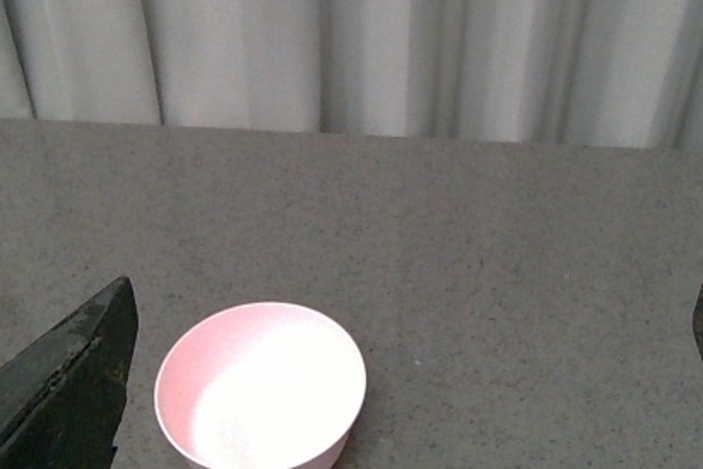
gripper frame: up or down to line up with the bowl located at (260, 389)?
down
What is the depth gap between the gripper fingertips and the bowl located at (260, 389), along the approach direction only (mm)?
226 millimetres
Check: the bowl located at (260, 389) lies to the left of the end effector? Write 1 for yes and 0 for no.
1
